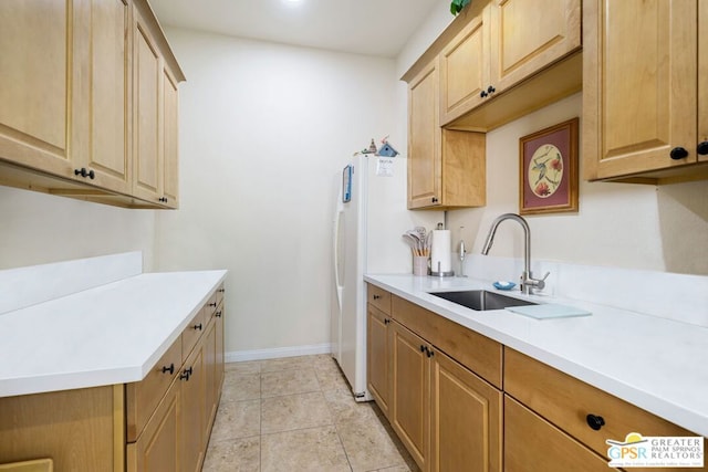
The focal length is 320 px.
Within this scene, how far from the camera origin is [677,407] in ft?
1.85

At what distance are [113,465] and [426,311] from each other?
1.18m

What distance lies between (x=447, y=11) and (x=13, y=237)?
3.00 m

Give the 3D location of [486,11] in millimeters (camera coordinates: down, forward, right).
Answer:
(-1113, 1599, 655)

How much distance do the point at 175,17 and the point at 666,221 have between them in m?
3.58

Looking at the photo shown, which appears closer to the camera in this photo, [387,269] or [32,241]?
[32,241]

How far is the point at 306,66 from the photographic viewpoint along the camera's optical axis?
3203 mm

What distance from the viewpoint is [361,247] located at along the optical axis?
7.71 feet

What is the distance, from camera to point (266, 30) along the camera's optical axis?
2.91 m

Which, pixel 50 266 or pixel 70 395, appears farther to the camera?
pixel 50 266

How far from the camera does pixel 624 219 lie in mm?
1301

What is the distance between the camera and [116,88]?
139 cm

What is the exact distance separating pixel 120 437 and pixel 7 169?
0.89 m

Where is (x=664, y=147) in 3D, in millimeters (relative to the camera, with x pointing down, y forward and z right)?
(-249, 908, 874)

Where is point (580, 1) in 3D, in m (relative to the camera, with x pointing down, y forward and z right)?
(-0.83, 1.14, 0.80)

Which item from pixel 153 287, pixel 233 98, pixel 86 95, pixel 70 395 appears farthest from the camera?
pixel 233 98

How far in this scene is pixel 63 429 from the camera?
71 centimetres

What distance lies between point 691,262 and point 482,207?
115 cm

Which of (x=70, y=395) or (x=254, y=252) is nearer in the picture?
(x=70, y=395)

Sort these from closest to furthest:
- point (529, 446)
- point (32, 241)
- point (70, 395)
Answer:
point (70, 395) < point (529, 446) < point (32, 241)

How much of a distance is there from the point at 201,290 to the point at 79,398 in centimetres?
104

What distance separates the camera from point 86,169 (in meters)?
1.15

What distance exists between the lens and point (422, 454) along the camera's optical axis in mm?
1498
